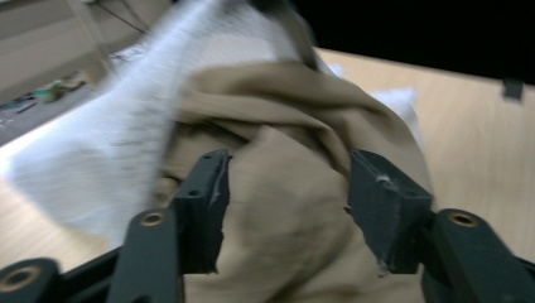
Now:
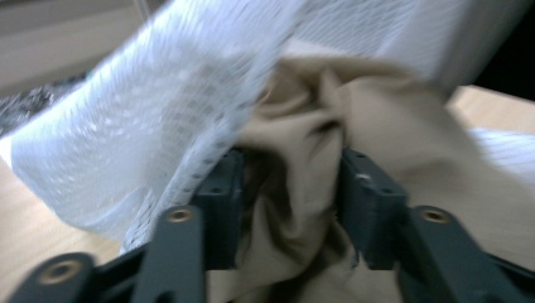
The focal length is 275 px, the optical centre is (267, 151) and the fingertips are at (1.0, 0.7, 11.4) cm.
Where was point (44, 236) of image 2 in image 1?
[32, 233]
